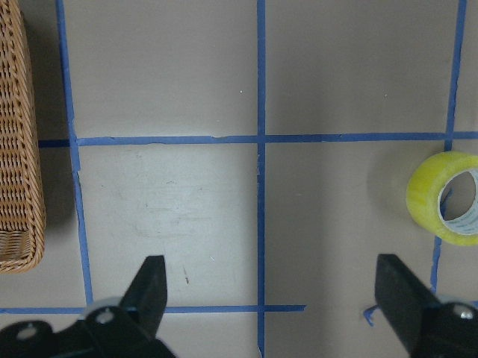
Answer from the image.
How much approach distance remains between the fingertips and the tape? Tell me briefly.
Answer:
The axial distance from the jaws to the tape is 27.0 cm.
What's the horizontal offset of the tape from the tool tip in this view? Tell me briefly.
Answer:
The arm's lateral step to align the jaws with the tape is 20.5 cm right.
